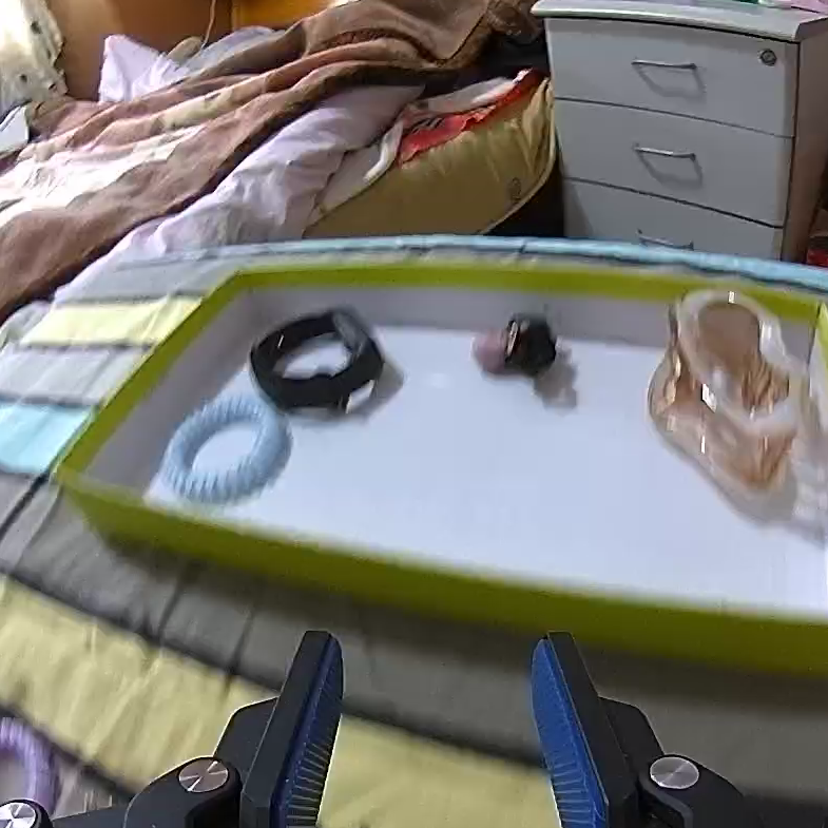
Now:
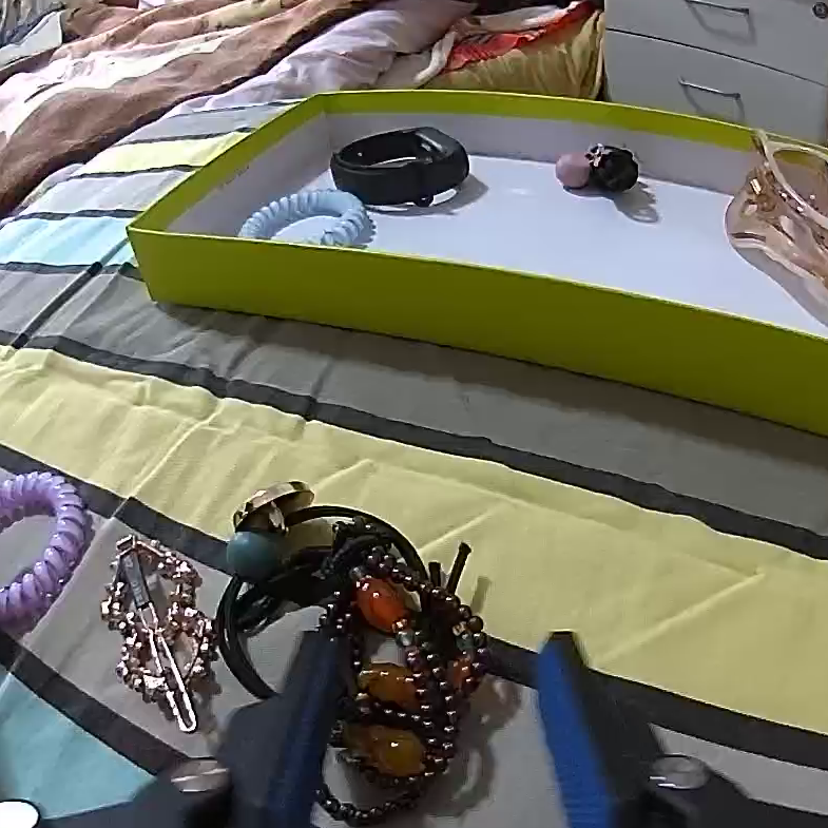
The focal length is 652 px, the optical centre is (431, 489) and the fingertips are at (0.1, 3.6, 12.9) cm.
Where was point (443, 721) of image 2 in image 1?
out of view
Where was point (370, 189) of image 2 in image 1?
[287, 391]
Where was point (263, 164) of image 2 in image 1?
[184, 365]
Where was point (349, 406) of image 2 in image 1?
[268, 664]
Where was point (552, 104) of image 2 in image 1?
[469, 267]
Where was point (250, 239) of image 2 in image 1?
[164, 495]
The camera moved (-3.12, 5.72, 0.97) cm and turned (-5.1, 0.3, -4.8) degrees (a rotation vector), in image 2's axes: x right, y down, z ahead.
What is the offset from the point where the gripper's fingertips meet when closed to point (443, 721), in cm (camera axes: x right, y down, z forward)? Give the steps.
Match in image 1: out of view, so can't triangulate
Estimated depth ≈ 11.6 cm
Right of the camera ≈ 0.2 cm
Down from the camera ≈ 4.3 cm
Offset = (right, down, depth) − fingertips = (0.2, 4.3, 11.6) − (0.1, 3.6, 12.9) = (0.1, 0.7, -1.3) cm
Between the fingers? yes
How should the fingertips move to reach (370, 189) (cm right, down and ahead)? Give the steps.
Match in image 1: (287, 391)
Lens distortion: too large to triangulate
Estimated depth ≈ 24.6 cm
Right of the camera ≈ -2.5 cm
Down from the camera ≈ -12.3 cm
Offset = (right, down, depth) − fingertips = (-2.5, -12.3, 24.6) − (0.1, 3.6, 12.9) = (-2.6, -15.9, 11.7) cm
Between the fingers? no
